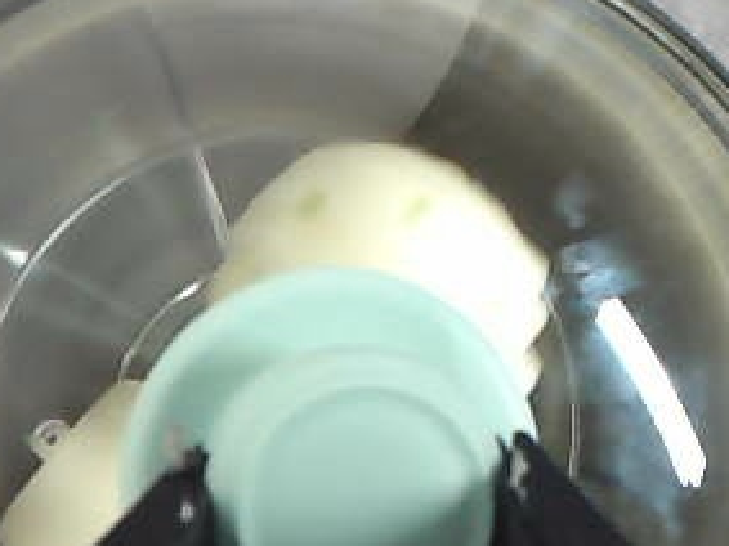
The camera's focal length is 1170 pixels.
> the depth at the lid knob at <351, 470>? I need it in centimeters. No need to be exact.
11 centimeters.
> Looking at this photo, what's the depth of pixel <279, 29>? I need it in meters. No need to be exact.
0.17 meters.
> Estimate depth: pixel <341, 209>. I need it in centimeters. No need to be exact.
18 centimeters.
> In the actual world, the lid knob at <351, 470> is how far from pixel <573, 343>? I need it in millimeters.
77 millimeters.
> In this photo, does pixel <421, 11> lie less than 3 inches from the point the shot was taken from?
No.
